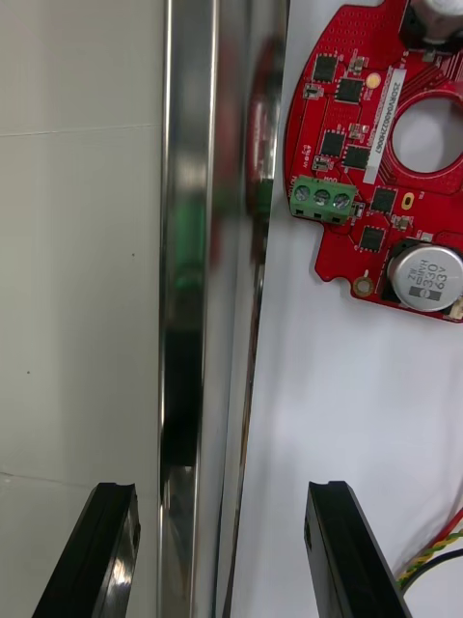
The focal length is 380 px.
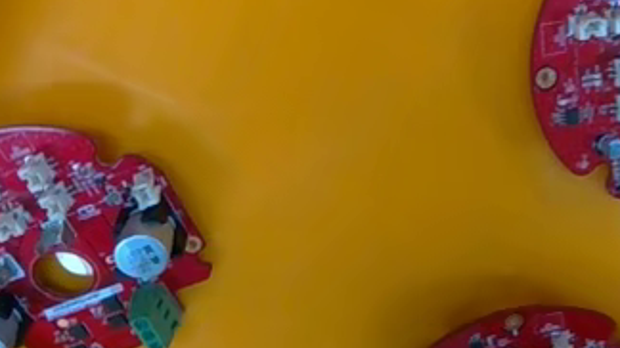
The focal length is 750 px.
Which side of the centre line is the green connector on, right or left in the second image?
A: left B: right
A
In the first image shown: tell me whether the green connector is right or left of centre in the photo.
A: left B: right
B
